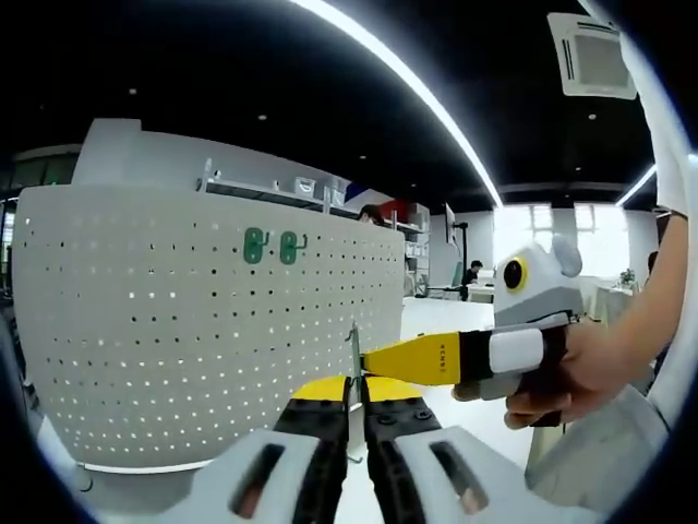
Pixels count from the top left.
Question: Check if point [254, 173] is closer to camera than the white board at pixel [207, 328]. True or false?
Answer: False.

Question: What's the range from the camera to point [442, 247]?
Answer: 17.2 feet.

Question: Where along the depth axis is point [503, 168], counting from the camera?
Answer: 10.9 feet.

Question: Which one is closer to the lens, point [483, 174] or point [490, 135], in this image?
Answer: Point [490, 135].

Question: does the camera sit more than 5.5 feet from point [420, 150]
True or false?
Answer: True.

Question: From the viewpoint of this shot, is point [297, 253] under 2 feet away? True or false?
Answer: True.

